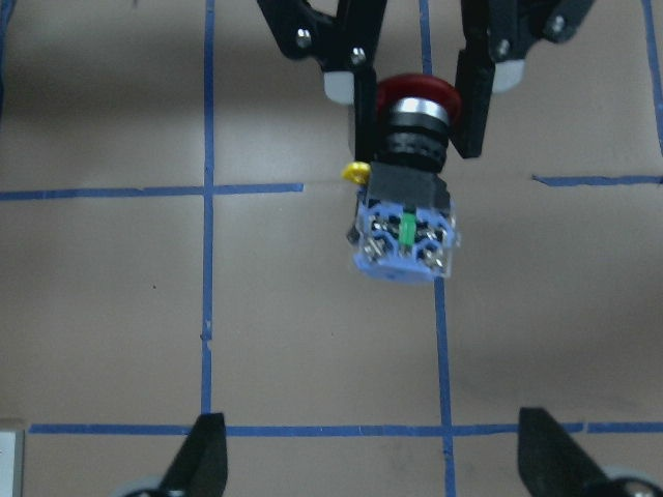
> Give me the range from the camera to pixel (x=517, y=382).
Around 46.9 cm.
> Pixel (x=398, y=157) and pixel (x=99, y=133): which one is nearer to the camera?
Pixel (x=398, y=157).
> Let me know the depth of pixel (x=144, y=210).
Around 51.6 cm.
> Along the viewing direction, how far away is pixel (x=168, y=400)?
Around 48.7 cm.
